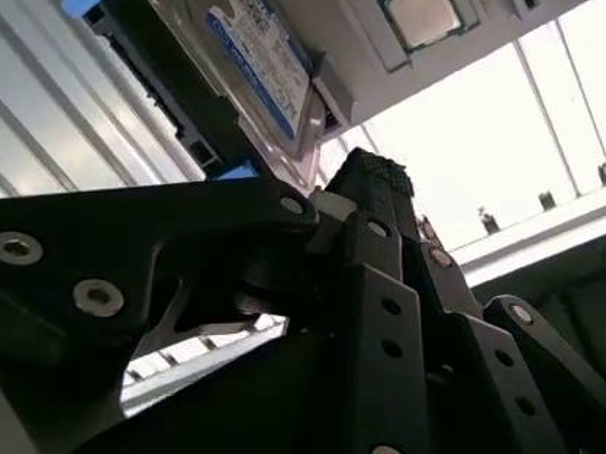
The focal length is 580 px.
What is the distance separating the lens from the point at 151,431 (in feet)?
0.211

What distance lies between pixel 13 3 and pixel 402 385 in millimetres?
354

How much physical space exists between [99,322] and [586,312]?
1.525 meters

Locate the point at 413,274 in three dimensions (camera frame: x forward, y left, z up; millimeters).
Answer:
(121, -24, -10)

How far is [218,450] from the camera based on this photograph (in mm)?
65

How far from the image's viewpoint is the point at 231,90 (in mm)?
202

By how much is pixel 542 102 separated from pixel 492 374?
296mm

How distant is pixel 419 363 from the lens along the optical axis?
0.273 ft

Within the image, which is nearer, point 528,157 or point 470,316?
point 470,316

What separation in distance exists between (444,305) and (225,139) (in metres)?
0.116

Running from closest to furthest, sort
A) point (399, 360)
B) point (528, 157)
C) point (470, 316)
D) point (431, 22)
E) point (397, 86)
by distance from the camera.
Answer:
1. point (399, 360)
2. point (470, 316)
3. point (431, 22)
4. point (397, 86)
5. point (528, 157)

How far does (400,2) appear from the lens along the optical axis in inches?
11.89

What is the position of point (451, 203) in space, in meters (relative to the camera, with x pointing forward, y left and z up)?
(0.382, -0.100, 0.016)

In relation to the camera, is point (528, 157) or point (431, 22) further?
point (528, 157)

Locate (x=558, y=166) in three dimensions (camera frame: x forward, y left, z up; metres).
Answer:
(0.360, -0.165, 0.039)

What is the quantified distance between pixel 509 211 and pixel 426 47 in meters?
0.131

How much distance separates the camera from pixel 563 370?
103 mm

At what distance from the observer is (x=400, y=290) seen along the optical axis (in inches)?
3.87

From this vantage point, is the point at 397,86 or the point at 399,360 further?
the point at 397,86

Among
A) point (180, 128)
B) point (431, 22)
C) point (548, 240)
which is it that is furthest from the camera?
point (548, 240)

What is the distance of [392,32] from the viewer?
31.2 centimetres

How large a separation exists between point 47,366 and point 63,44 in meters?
0.328

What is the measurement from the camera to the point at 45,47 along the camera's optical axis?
0.352 meters
